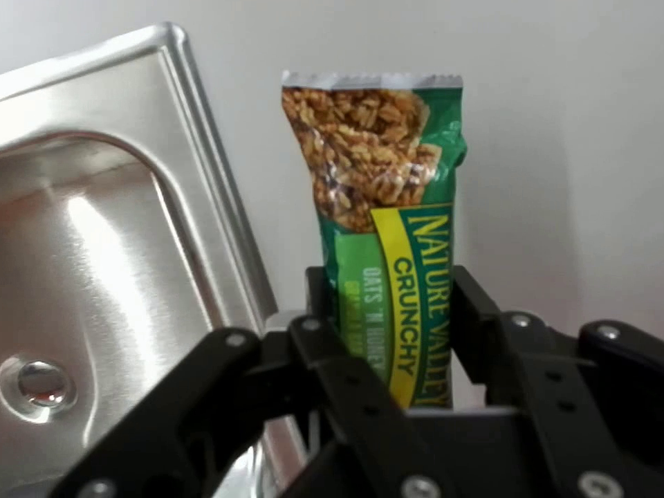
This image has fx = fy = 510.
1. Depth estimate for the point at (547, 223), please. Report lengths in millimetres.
about 268 millimetres
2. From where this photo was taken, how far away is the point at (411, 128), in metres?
about 0.151 metres
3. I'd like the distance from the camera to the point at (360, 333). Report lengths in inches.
about 6.1 inches
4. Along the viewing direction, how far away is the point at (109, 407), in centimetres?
about 29.2 centimetres
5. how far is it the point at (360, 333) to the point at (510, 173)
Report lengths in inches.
about 5.8 inches
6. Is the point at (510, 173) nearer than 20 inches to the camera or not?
yep
